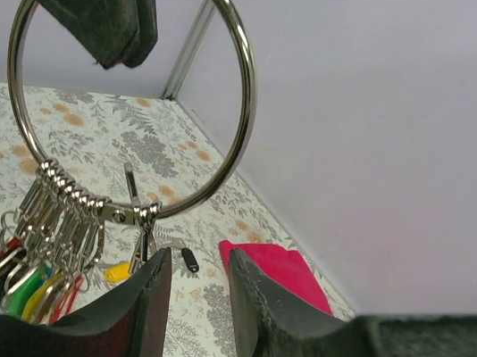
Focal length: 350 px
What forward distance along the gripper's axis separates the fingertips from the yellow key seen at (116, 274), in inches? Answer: Around 6.6 in.
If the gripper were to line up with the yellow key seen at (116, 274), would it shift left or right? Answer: Left.
